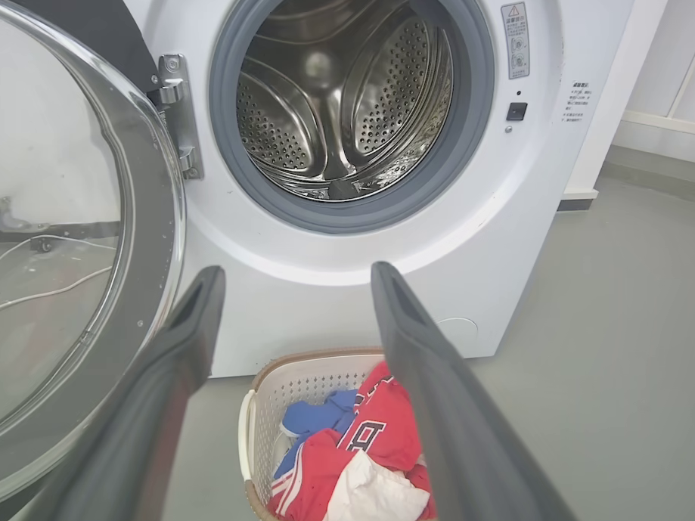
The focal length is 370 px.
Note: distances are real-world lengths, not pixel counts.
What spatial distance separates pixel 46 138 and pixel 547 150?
53.7 centimetres

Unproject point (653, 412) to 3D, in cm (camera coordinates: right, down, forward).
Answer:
(54.7, 27.2, 69.4)

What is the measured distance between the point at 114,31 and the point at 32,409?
31.3 centimetres

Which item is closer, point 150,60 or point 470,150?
point 150,60

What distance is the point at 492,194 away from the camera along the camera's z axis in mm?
541

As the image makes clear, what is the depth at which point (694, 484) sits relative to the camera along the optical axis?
1.939ft

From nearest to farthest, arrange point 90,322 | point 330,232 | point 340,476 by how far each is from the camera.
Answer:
point 90,322
point 340,476
point 330,232

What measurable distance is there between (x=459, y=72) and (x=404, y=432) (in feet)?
1.508

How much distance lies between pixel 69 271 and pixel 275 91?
59.8cm

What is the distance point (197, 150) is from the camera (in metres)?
0.432

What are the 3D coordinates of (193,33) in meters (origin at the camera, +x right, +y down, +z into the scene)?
(-0.162, -0.240, 0.369)

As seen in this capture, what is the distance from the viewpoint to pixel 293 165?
0.851 metres

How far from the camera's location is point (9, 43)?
0.200 m

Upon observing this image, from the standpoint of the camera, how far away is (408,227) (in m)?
0.551

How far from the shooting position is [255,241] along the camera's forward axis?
522 mm

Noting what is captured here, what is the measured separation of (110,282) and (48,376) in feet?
0.293

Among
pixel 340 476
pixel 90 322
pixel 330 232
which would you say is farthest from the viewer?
pixel 330 232

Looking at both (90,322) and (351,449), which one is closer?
(90,322)

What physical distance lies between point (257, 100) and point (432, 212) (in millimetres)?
459

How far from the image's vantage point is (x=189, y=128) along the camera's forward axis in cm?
41.5

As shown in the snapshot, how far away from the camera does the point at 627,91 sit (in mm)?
1135

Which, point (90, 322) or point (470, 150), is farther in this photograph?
point (470, 150)

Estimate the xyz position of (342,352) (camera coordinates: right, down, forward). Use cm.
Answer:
(-1.0, 14.1, 57.4)
